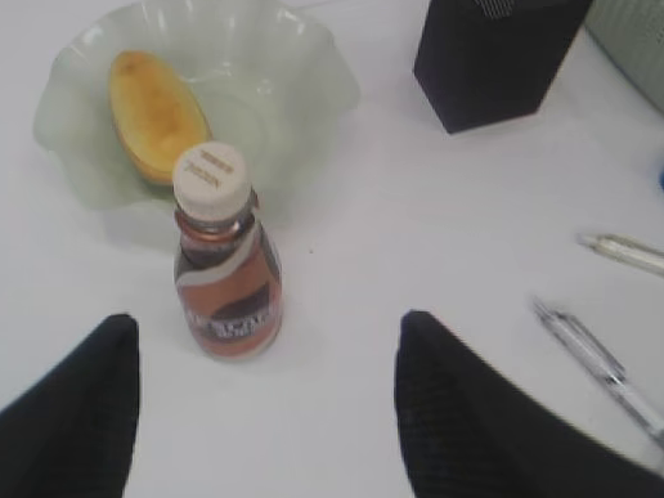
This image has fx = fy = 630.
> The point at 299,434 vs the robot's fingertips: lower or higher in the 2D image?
The point at 299,434 is lower in the 2D image.
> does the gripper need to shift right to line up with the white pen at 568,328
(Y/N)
Y
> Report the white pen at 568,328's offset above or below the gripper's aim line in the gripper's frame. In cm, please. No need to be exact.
Shift 14 centimetres down.
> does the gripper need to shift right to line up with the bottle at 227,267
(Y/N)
N
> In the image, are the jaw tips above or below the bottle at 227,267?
In the image, the jaw tips are below the bottle at 227,267.
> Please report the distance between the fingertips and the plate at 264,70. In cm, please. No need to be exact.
40 centimetres in a straight line.
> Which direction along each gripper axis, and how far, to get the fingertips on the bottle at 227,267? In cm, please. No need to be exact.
It's 2 centimetres left, 7 centimetres down and 16 centimetres forward.
